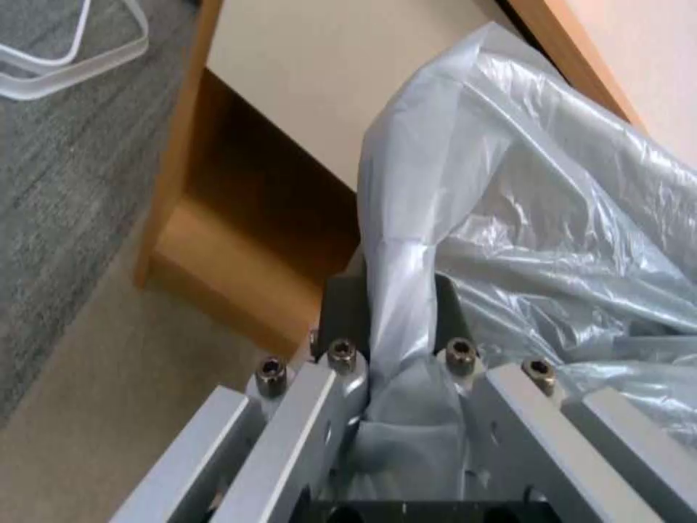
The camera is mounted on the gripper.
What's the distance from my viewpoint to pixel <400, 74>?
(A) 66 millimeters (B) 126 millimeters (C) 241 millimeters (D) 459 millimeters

C

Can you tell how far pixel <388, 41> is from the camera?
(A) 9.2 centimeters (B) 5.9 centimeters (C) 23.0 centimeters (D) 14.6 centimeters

C

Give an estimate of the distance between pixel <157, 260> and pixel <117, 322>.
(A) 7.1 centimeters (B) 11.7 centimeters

A

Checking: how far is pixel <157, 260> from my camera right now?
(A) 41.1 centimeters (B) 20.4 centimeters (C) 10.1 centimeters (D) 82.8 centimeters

A

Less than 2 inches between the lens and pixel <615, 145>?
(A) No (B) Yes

A

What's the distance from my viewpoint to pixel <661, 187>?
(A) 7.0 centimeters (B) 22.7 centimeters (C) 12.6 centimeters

C

